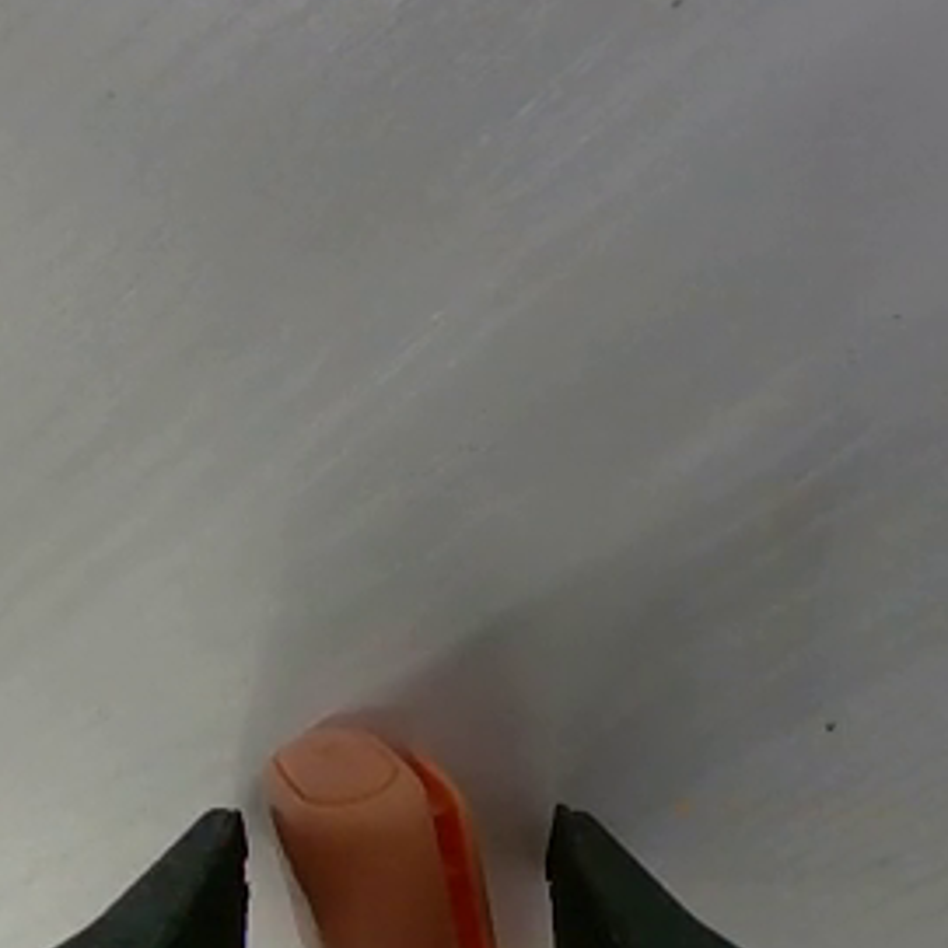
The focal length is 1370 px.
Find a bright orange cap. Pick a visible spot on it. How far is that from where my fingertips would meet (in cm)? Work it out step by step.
Where the fingertips would meet: at (392, 845), depth: about 14.9 cm
Bright orange cap: at (390, 946), depth: about 13.6 cm
Forward = object depth - fingertip depth = 13.6 - 14.9 = -1.3 cm
Right of the fingertips: about 0.0 cm
Down from the fingertips: about 0.8 cm
Straight-line distance = sqrt(forward^2 + right^2 + down^2) = sqrt((-1.3)^2 + 0.0^2 + 0.8^2) = 1.5 cm
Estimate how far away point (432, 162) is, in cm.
12.5
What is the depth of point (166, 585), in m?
0.144
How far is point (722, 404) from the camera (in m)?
0.131
